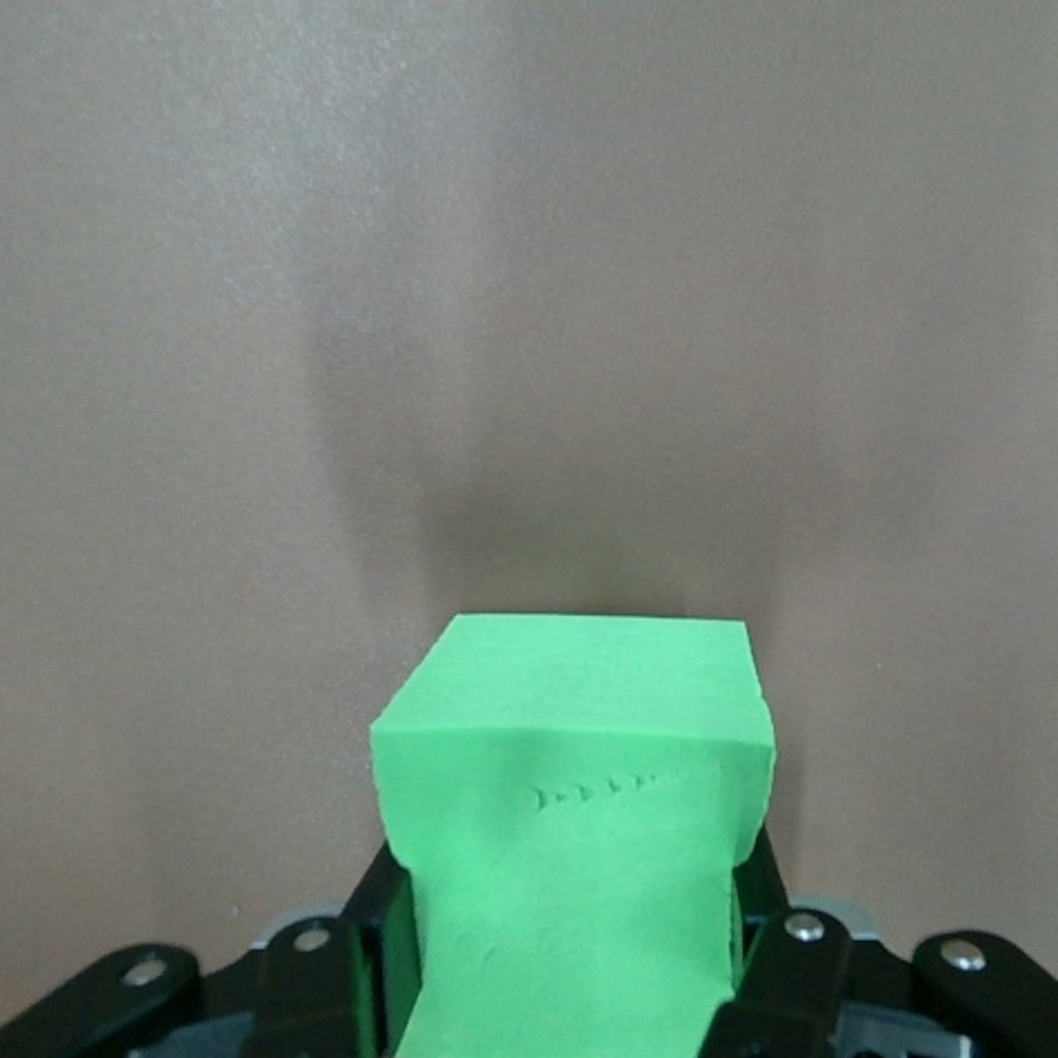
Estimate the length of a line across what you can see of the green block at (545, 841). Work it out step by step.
True size ≈ 5.6 cm
Edges: (390, 841), (752, 841)
Size in the image = 752 - 390 = 362 px
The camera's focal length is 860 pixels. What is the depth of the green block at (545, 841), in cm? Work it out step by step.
Distance from the camera = focal length × true size / size in the image = 860 × 5.6 / 362 = 13.3 cm
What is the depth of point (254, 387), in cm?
17.3
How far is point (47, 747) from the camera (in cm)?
18.4
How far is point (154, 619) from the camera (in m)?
0.180
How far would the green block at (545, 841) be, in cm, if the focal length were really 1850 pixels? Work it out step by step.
Distance from the camera = focal length × true size / size in the image = 1850 × 5.6 / 362 = 28.6 cm
